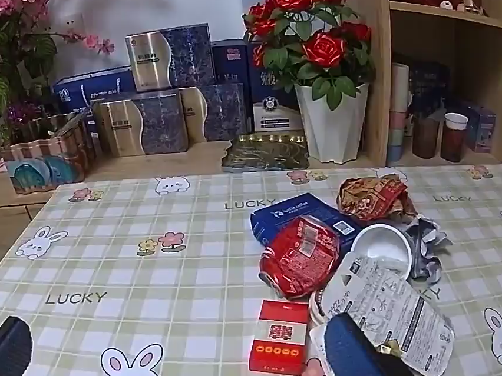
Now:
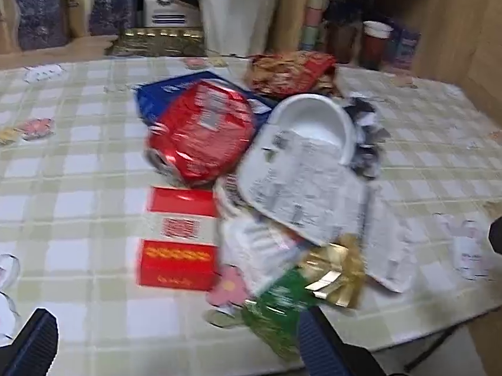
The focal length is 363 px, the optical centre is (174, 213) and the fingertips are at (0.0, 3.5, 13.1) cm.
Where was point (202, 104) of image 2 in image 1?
[301, 235]
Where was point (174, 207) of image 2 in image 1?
[278, 315]
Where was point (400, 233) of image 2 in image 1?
[442, 333]
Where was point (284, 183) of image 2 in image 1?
[355, 300]
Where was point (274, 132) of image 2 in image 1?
[352, 259]
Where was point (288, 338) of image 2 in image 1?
out of view
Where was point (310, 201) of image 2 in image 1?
[373, 313]
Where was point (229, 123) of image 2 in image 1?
[320, 251]
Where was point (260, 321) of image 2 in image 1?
out of view
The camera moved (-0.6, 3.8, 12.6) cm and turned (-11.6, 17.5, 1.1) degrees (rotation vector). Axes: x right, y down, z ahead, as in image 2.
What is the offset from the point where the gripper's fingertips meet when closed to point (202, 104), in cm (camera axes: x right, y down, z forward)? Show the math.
In image 1: (301, 235)
Lens distortion: too large to triangulate
Estimated depth ≈ 33.3 cm
Right of the camera ≈ 2.6 cm
Down from the camera ≈ -10.4 cm
Offset = (right, down, depth) − fingertips = (2.6, -10.4, 33.3) − (0.0, 3.5, 13.1) = (2.6, -13.9, 20.2) cm
Would closing now pinch that exact spot? no
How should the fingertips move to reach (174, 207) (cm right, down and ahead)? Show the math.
In image 1: (278, 315)
Lens distortion: too large to triangulate
Estimated depth ≈ 29.3 cm
Right of the camera = (x − centre x) × depth ÷ focal length = (174 − 174) × 29.3 ÷ 363 = 0.0 cm
Down from the camera = (y − centre y) × depth ÷ focal length = (207 − 213) × 29.3 ÷ 363 = -0.5 cm
Offset = (right, down, depth) − fingertips = (0.0, -0.5, 29.3) − (0.0, 3.5, 13.1) = (0.0, -4.0, 16.2) cm
Would closing now pinch that exact spot? no
